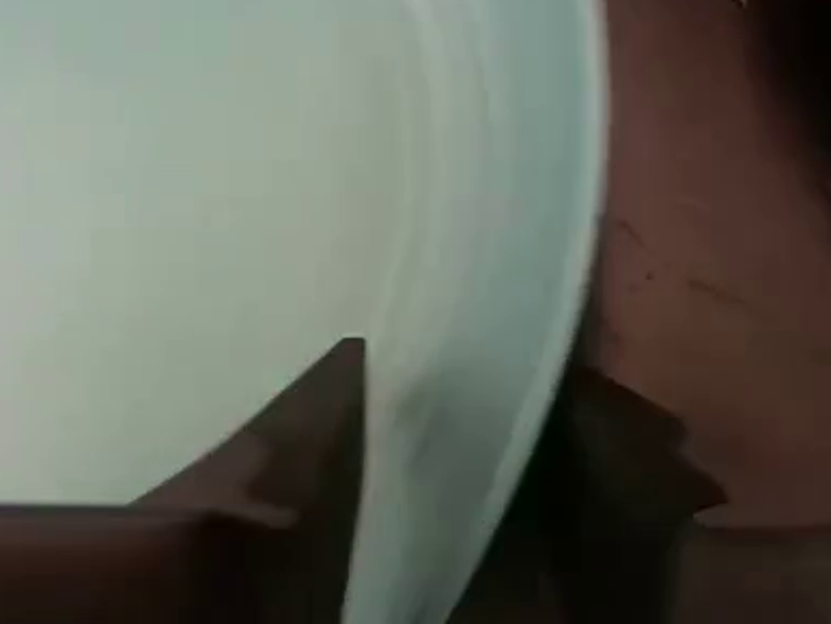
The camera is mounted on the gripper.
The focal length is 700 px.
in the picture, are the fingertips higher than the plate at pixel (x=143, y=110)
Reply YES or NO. NO
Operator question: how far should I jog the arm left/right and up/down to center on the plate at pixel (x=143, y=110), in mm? left by 63 millimeters / up by 30 millimeters
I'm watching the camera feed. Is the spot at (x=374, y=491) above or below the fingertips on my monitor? below
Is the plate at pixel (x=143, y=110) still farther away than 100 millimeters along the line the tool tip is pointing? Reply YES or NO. NO
